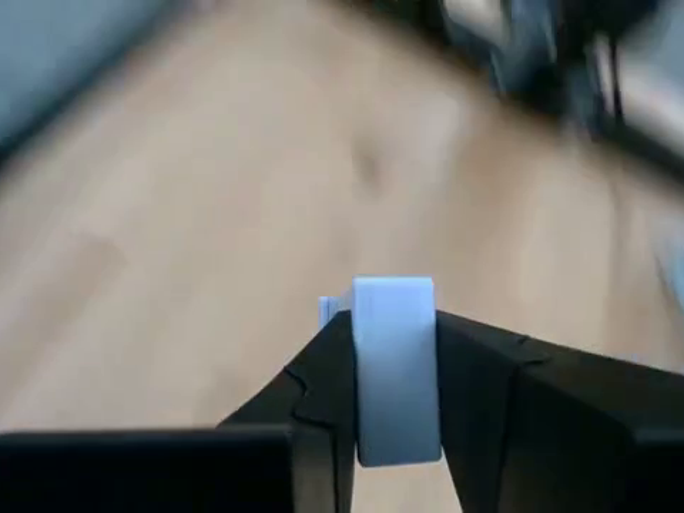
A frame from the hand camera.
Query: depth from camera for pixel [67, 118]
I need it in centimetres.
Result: 35.3
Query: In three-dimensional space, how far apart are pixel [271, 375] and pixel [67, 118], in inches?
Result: 9.8
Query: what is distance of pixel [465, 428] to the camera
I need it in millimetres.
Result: 77
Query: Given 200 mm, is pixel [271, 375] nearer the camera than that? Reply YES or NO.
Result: NO.
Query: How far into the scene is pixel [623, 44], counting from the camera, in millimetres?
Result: 434
